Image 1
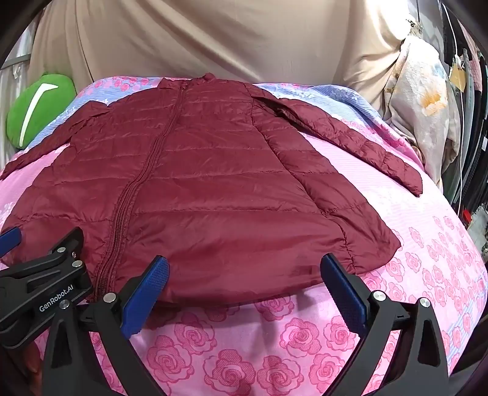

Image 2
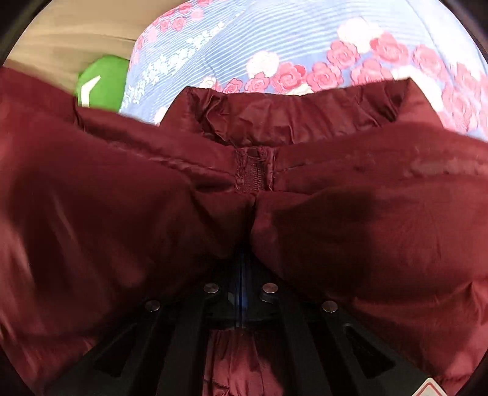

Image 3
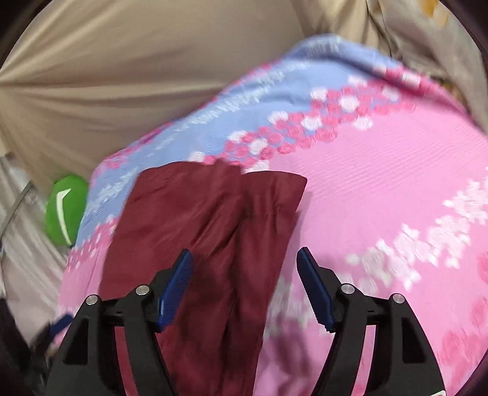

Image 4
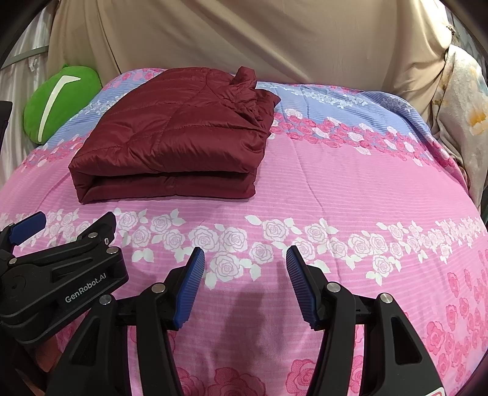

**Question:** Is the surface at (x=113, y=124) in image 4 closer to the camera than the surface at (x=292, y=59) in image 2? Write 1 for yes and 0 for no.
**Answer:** 0

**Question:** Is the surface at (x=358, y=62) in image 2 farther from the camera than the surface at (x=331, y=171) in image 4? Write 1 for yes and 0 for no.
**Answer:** 0

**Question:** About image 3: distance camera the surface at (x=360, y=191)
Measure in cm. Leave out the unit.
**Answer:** 19.6

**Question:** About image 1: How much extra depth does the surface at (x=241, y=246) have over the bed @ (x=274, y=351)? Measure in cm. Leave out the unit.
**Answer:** 5.0

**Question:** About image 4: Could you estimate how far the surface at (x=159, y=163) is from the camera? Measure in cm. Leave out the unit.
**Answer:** 15.2

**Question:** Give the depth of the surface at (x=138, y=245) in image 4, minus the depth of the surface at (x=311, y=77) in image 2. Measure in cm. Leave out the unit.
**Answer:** 2.3

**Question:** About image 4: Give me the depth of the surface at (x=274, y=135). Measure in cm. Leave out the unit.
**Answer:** 30.8

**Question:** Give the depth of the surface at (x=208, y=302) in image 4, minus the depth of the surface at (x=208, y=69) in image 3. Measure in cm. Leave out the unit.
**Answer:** -32.4

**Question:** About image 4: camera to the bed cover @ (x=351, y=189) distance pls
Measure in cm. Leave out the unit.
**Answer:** 22.1

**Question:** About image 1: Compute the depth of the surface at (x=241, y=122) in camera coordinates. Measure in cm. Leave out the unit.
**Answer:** 35.1

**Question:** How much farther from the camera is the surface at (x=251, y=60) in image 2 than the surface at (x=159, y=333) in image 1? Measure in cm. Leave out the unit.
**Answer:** 6.7

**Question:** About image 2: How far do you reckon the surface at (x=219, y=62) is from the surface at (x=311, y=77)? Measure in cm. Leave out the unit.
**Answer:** 13.8

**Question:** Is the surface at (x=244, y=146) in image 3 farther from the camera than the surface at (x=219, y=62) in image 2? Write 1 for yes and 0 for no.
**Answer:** 1

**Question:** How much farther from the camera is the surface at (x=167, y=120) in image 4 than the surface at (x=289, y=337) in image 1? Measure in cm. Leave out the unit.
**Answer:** 6.6

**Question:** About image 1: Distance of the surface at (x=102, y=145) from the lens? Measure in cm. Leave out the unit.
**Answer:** 25.5

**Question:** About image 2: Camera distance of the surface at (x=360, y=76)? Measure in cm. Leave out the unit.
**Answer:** 9.8

